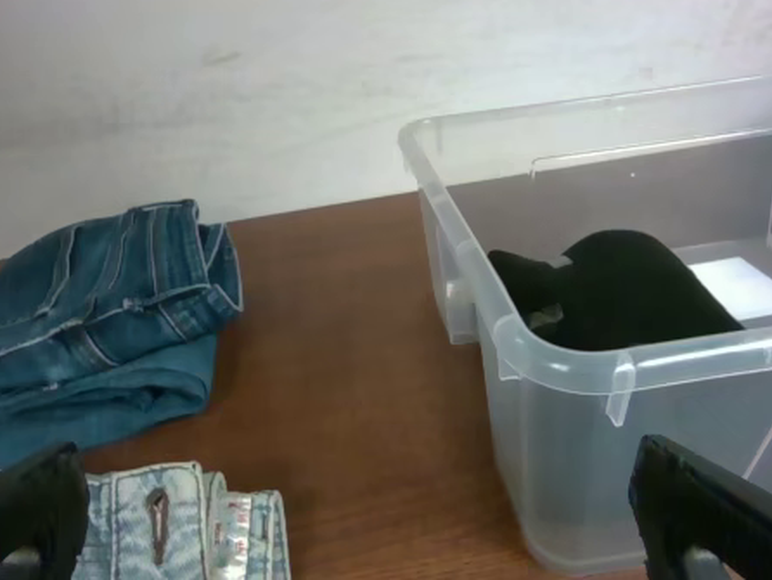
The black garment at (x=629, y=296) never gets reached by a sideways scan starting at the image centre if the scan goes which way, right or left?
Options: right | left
left
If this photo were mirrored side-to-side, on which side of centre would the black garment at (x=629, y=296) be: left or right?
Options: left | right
left
